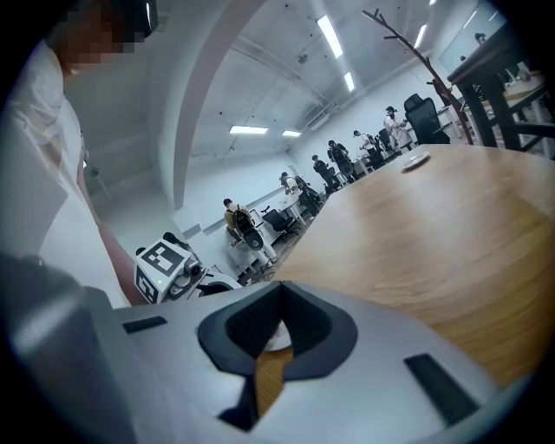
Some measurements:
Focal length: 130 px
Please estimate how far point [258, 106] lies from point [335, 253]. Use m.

3.88 meters

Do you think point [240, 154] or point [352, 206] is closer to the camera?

point [352, 206]

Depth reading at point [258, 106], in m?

2.69 meters

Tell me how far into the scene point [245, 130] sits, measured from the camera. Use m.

2.60 meters

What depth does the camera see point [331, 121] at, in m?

4.18 meters

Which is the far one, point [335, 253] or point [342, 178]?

point [342, 178]

